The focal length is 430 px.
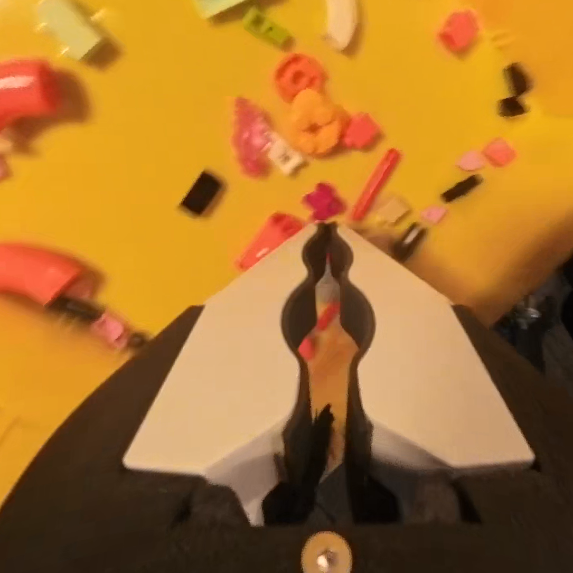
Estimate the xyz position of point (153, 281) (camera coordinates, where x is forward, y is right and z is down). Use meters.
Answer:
(0.172, -0.050, -0.003)

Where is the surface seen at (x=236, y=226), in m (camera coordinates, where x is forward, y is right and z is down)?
(0.166, -0.018, -0.024)

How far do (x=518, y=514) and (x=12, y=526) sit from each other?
68 millimetres

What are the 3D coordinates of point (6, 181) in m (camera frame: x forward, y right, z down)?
(0.152, -0.091, -0.036)

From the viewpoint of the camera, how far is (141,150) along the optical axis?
0.15m

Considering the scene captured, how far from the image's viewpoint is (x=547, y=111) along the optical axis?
0.501ft

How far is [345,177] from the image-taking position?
16.1cm

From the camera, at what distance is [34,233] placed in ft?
0.53

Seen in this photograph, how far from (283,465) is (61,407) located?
10.0 cm

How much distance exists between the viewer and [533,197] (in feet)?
0.46

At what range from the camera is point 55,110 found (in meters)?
0.14

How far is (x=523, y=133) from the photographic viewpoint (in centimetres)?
15.9

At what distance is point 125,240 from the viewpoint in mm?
164

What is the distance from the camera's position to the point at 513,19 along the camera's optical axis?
12.9 cm
